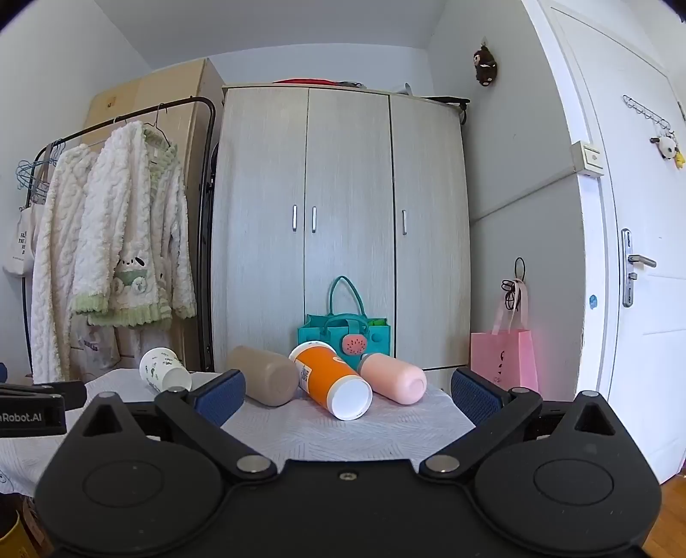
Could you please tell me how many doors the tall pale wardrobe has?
Three doors

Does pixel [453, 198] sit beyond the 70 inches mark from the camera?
no

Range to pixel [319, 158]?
approx. 45.3 inches

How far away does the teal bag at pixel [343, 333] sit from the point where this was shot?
approx. 38.8 inches

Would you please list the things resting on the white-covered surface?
There is a white patterned cup, a taupe cylindrical container, an orange and white cup, a pink cylindrical container and a teal bag.

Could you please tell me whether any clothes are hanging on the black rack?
Yes, fluffy white clothes are hanging on the black rack.

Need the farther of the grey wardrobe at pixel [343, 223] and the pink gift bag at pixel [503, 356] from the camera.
the grey wardrobe

